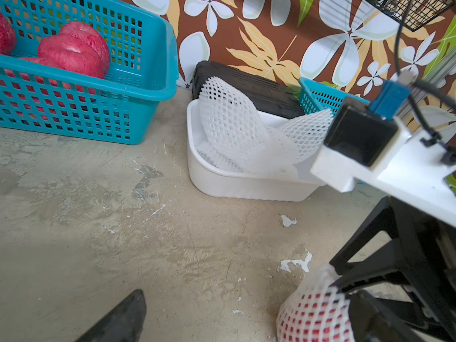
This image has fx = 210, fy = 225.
If the gripper wants to line up with the white tray at (218,183), which way should it move laterally?
Answer:
left
For moving the white tray at (218,183) to the teal basket at (9,92), state the direction in the image: up or down.
Answer:
up
left or right: which way must the teal basket at (9,92) shift to be centred horizontally in the frame?
Answer:
right
